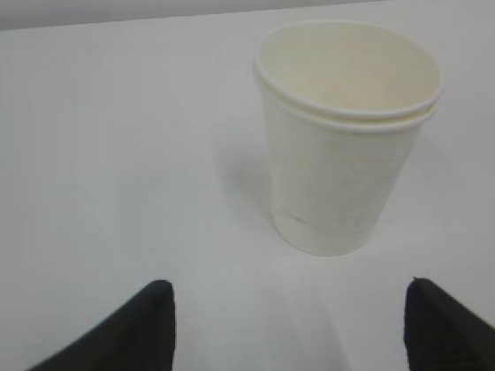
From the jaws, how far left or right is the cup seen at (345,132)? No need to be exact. Right 0.02 metres
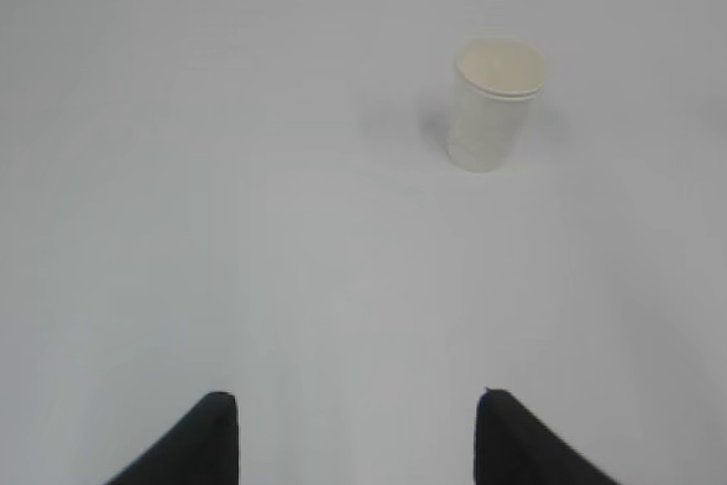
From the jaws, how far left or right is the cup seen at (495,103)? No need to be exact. Right 0.11 metres
